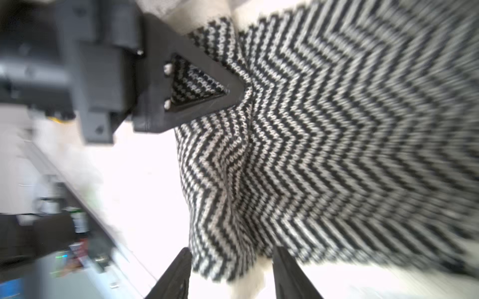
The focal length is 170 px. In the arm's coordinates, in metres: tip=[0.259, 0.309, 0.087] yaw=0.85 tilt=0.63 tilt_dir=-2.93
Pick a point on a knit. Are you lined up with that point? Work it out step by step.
Knit: at (323, 144)
Where the gripper would land, going straight down: (273, 206)
Error right in the picture: about 0.038 m
Error up in the picture: about 0.054 m
Picture right, in the arm's axes = (cos(yaw), sin(yaw)) = (cos(0.85), sin(0.85)) = (0.660, 0.751)
Picture up, in the arm's axes = (-sin(yaw), cos(yaw)) = (-0.751, 0.660)
Move = error right * picture right + error up * picture up = 0.038 * (0.660, 0.751) + 0.054 * (-0.751, 0.660) = (-0.015, 0.064) m
Target = tip + move = (0.259, 0.309) + (-0.015, 0.064) = (0.244, 0.373) m
Distance to move = sqrt((-0.015)^2 + 0.064^2) = 0.066 m
Lined up (within 0.02 m)? 0.066 >= 0.02, so no
